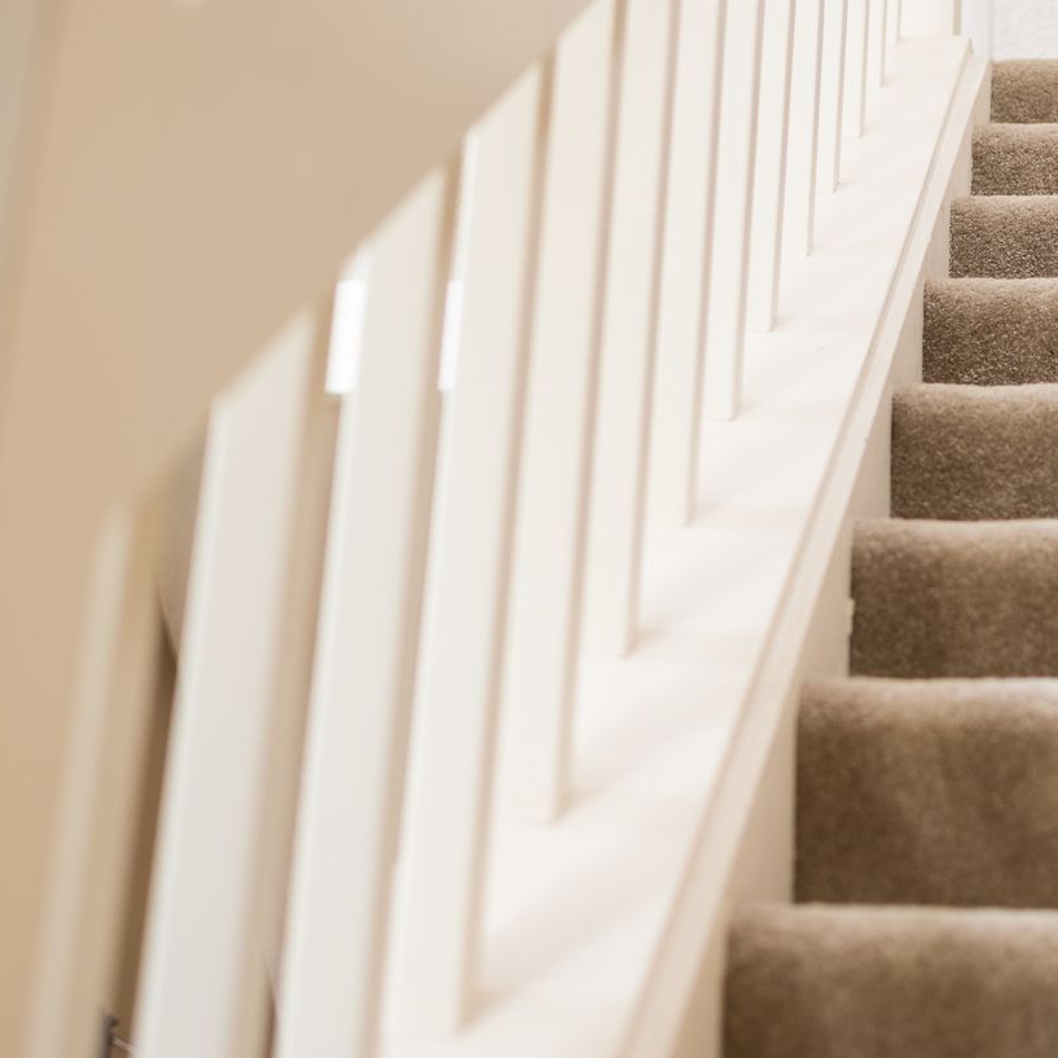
The longest side of the railing post at pixel (466, 578) is approximately 0.7 metres.
The railing post at pixel (466, 578) has a depth from the camera of 1.7 metres.
